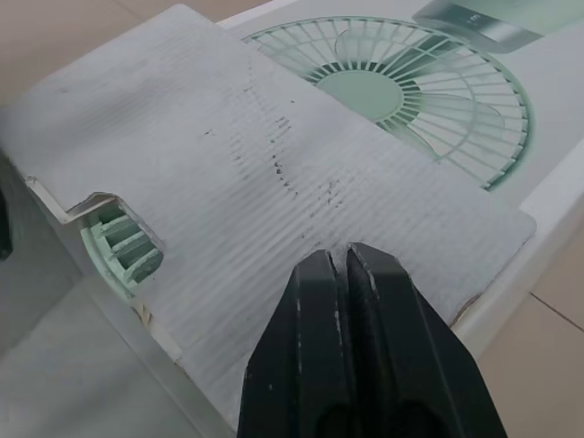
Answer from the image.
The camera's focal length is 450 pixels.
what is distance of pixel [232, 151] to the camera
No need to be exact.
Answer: Somewhere near 128 millimetres.
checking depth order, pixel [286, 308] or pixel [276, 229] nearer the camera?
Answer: Going with pixel [286, 308].
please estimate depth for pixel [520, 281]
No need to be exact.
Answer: It's 113 millimetres away.
